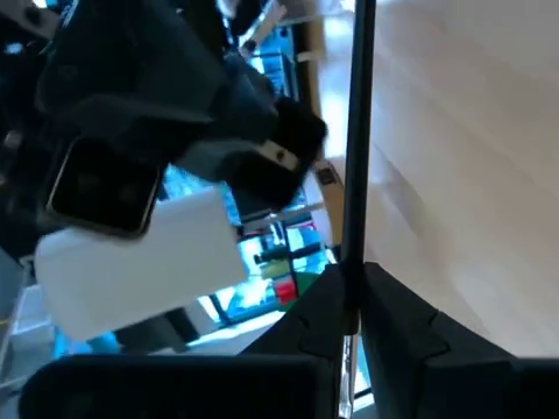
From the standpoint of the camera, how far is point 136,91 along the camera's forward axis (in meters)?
0.138

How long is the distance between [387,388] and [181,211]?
504mm

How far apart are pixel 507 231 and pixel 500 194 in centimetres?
2.3

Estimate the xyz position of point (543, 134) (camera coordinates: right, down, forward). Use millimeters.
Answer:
(128, -37, 170)

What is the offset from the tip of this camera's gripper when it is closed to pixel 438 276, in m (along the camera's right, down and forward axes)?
(0.125, 0.042, 0.226)

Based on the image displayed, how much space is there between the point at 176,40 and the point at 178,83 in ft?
0.048

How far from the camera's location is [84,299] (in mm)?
541

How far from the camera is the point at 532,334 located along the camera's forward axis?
22.3cm

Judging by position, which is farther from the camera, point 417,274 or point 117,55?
point 417,274

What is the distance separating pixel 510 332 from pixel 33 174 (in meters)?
0.299

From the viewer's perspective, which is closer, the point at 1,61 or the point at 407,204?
the point at 1,61

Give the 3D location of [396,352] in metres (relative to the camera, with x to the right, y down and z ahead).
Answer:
(0.021, 0.026, 0.066)

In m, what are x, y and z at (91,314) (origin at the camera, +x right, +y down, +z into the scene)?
(-0.259, 0.147, 0.550)

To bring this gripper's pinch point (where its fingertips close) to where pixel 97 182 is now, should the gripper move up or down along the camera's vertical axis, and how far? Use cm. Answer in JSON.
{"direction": "up", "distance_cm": 3.3}

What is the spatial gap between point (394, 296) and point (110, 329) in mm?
574

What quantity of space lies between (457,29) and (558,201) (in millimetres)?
113

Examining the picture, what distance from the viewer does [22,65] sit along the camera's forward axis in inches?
6.44

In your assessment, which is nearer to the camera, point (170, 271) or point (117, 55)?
point (117, 55)

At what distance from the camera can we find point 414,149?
30.6 centimetres

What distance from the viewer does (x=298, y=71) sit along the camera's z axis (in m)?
0.553

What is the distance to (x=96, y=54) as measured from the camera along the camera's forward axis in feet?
0.441

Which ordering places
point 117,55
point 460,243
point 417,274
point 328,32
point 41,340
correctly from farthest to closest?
point 41,340 > point 328,32 > point 417,274 > point 460,243 > point 117,55

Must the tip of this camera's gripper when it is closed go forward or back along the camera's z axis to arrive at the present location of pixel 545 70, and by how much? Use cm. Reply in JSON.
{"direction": "forward", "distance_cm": 5.1}

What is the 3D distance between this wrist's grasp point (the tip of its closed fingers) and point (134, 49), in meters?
0.107

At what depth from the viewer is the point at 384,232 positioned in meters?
0.438

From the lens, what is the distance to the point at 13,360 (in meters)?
3.349

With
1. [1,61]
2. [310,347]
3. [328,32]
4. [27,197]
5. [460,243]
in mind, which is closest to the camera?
[310,347]
